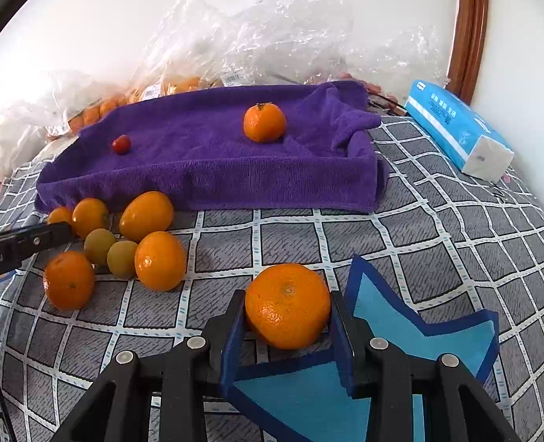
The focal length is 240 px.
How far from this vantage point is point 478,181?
0.201 m

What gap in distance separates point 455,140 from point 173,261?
0.961 feet

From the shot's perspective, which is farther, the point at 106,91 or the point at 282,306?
the point at 106,91

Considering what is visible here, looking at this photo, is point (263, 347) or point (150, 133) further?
point (150, 133)

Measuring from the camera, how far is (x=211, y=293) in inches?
5.10

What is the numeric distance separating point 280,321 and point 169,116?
0.325 meters

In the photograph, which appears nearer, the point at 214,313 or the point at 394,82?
the point at 214,313

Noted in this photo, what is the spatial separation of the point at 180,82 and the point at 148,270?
37.4 cm

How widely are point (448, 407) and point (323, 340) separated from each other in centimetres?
7.3

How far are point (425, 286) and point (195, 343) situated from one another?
0.128 m

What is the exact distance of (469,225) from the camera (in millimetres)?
150

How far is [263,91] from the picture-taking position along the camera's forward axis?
11.84 inches

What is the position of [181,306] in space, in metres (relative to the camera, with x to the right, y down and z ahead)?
(-0.051, 0.047, 0.123)

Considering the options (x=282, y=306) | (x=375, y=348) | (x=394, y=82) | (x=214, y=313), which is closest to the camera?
(x=375, y=348)

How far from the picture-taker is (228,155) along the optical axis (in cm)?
21.9

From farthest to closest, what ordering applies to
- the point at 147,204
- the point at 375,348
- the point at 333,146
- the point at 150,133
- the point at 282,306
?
the point at 150,133 > the point at 333,146 > the point at 147,204 > the point at 282,306 > the point at 375,348

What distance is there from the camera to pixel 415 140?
0.239m

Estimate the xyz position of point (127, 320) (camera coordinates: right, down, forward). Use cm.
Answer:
(-8.6, 5.6, 11.5)

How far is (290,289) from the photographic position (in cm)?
9.9

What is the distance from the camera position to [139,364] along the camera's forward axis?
2.45 inches

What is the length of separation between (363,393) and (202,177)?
152 millimetres

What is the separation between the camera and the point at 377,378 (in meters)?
0.057

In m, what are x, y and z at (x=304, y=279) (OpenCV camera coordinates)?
(0.014, 0.025, 0.103)
